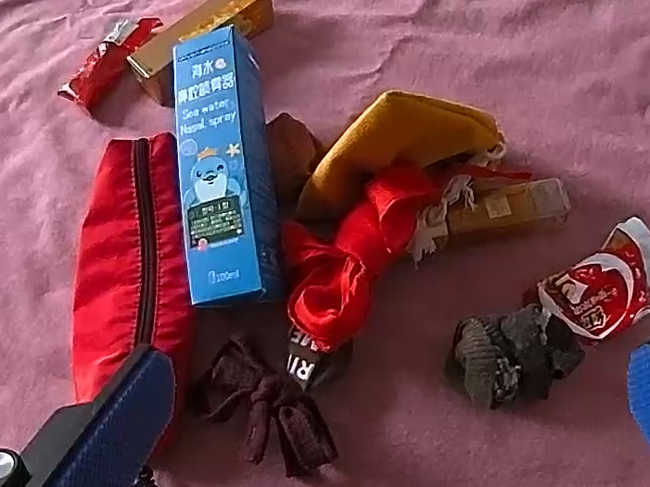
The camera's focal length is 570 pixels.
Prompt: To move the blue nasal spray box at (x=223, y=166) away from the middle of the image, do I slide it left or right?
Response: left

Prompt: To stop the crumpled red-white wrapper at (x=598, y=291) from being pushed sideways into the red snack wrapper at (x=97, y=69), which side of the crumpled red-white wrapper at (x=598, y=291) should a stopper go on, right or left, as the camera sees it?
Response: left

Prompt: To grab the crumpled red-white wrapper at (x=598, y=291), should the gripper move toward the right or left side of the image?
Response: right

Prompt: In a 1x2 grid whose cells are indexed by increasing x, which cell contains the red zip pouch, column 1 or column 0?
Response: column 0

Prompt: After a horizontal flip of this frame, like a selfie preview, where would the blue nasal spray box at (x=223, y=166) appear: right or left?
Response: right

